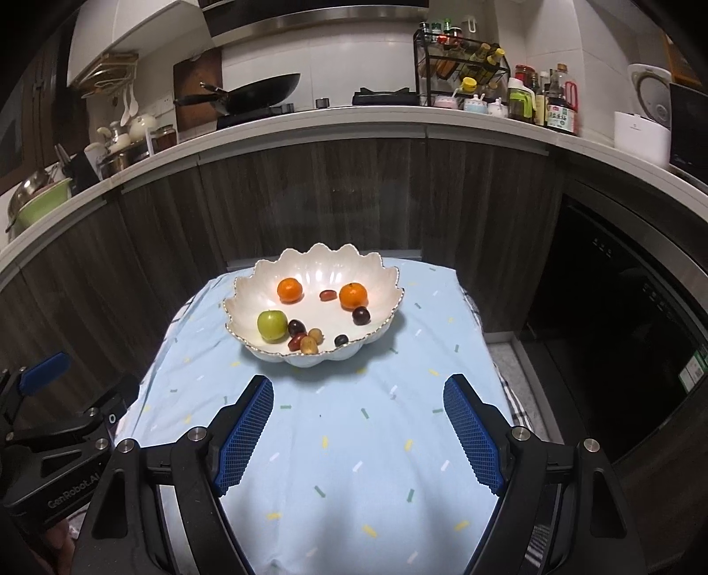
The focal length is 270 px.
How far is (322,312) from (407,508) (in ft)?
1.09

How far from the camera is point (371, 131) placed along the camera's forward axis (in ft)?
1.75

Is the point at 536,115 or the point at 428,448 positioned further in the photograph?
the point at 536,115

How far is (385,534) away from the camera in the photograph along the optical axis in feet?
0.63

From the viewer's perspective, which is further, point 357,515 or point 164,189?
point 164,189

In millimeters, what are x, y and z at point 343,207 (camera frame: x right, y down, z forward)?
(-37, -245, 657)

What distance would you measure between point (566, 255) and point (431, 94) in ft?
2.25

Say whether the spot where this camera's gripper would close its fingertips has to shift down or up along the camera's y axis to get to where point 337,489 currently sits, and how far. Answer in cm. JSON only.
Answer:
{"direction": "down", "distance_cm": 15.6}

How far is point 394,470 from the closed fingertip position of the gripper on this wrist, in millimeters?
190

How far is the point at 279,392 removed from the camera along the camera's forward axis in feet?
1.13

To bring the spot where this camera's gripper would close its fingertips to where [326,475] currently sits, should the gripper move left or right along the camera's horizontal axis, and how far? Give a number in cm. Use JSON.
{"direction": "left", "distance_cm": 3.5}

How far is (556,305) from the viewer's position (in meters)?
0.64

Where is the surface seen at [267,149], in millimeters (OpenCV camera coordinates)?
(-218, -375, 555)

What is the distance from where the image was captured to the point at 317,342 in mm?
395

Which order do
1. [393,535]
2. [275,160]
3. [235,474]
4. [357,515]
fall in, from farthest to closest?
1. [275,160]
2. [357,515]
3. [393,535]
4. [235,474]

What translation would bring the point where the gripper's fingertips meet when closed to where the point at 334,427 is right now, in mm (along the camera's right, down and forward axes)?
(-29, 108, 172)

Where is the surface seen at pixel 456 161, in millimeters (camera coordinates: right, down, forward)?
(239, -348, 566)

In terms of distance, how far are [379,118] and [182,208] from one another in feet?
1.93

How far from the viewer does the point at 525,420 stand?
277 millimetres

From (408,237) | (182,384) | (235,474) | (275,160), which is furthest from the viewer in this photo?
(408,237)

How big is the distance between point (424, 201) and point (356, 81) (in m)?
0.71

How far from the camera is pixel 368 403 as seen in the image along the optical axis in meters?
0.33

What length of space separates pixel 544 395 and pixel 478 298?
395mm

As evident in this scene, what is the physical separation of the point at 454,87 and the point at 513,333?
3.295 feet

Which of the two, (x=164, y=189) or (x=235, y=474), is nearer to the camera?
(x=235, y=474)

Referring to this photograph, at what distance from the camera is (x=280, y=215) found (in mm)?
668

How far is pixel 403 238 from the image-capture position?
0.71 meters
